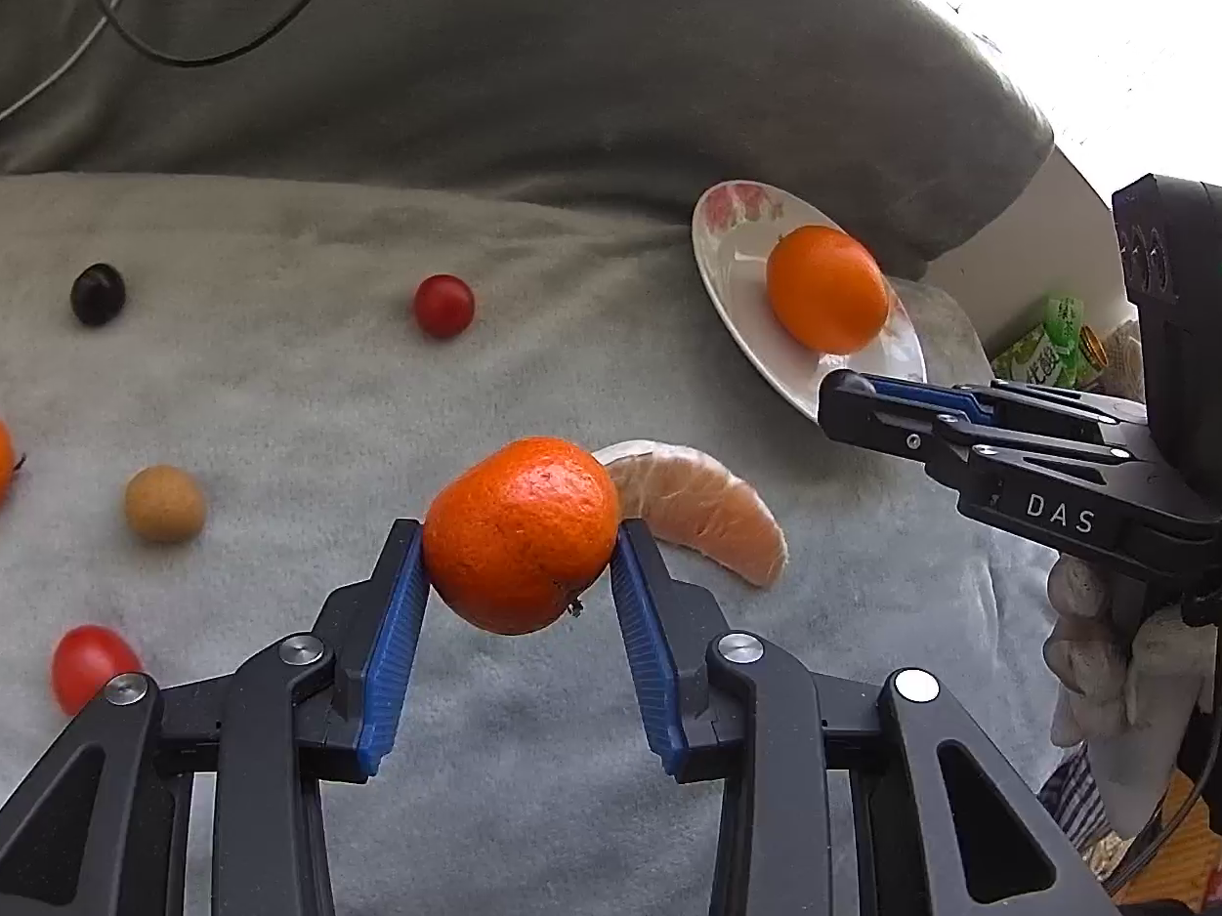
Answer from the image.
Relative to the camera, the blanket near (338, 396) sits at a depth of 21.8 cm.
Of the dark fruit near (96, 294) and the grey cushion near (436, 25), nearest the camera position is the dark fruit.
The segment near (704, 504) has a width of 3.9 cm.
